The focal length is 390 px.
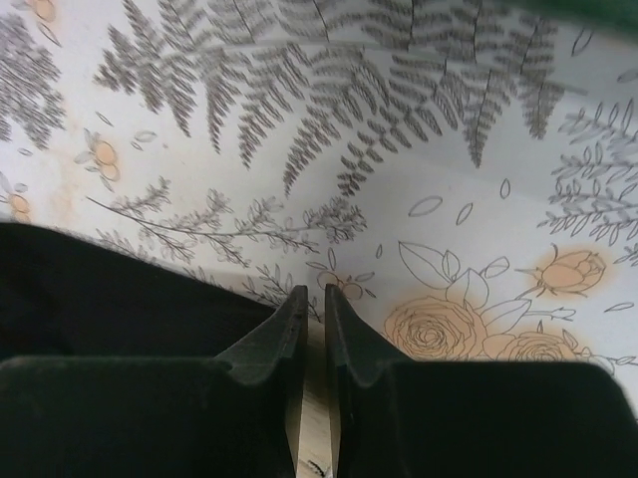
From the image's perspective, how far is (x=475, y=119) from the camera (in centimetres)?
12.1

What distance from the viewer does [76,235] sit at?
0.598 feet

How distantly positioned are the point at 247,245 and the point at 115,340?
0.097m

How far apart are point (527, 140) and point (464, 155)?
0.019m

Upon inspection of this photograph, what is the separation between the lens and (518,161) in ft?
0.405

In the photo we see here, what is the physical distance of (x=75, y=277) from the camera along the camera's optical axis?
0.190 meters

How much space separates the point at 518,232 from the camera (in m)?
0.133

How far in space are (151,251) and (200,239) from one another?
0.028 m

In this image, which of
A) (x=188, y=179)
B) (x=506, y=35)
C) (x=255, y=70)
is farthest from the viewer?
(x=188, y=179)

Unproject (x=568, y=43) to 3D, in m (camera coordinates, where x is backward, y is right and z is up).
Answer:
(-0.107, 0.069, 0.055)

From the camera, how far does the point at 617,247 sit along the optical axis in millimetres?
128

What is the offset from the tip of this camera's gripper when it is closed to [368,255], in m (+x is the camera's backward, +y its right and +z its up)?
(-0.001, 0.020, 0.014)

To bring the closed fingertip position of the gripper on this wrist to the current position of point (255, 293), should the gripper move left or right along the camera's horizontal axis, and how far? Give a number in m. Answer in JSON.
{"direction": "left", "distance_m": 0.027}

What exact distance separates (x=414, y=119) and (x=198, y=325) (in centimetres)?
13.2

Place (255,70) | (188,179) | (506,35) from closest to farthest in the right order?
(506,35), (255,70), (188,179)

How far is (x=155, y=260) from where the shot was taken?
17.7 centimetres

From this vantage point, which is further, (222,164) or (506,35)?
(222,164)

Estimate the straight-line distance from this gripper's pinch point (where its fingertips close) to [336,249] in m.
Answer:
0.019

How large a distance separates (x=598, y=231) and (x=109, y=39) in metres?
0.180

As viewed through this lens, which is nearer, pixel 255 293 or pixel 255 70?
pixel 255 70

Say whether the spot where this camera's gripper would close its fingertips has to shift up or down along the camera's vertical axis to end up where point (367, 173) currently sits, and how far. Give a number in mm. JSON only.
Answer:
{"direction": "up", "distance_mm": 43}

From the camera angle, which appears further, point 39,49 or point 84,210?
point 84,210

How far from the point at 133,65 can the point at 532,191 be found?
14.5cm

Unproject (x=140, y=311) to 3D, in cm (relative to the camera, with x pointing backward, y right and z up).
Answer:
(-18.9, -8.7, -3.3)

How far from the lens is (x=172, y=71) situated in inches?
5.39

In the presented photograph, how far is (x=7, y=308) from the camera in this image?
0.206m

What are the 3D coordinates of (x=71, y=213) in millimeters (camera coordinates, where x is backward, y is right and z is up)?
(-177, -113, 14)
